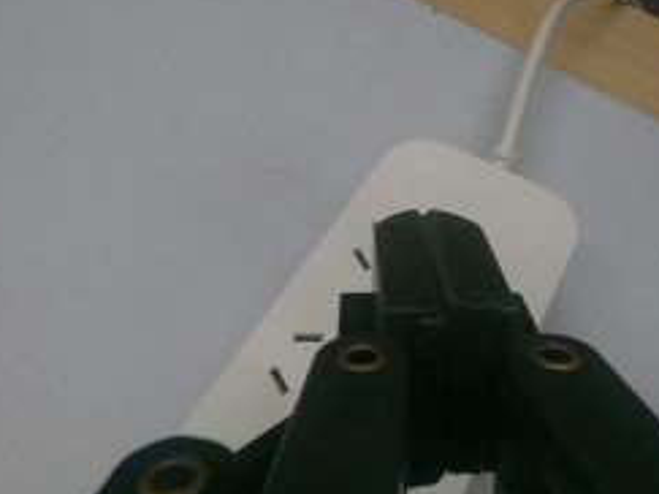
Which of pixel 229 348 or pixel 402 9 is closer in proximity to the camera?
pixel 229 348

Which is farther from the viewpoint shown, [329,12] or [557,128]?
[329,12]

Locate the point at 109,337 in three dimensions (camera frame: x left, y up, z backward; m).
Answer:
(0.068, -0.028, -0.187)

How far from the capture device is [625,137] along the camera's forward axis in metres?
0.228

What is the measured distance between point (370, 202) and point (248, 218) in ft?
0.168

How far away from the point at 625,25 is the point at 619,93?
0.167 ft

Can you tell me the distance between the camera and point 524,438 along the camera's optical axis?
66 millimetres

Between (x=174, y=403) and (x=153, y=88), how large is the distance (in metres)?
0.131

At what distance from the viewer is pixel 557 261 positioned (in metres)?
0.166

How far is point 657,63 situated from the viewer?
0.274 metres

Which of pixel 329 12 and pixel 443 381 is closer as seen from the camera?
pixel 443 381

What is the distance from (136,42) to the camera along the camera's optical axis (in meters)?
0.257

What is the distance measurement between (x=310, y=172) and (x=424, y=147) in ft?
0.159

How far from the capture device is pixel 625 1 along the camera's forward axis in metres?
0.295

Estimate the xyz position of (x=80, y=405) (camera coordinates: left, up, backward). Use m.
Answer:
(0.072, -0.046, -0.176)

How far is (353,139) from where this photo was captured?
224 millimetres

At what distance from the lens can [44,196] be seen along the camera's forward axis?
0.708ft

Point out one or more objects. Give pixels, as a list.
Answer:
- strip [348, 297]
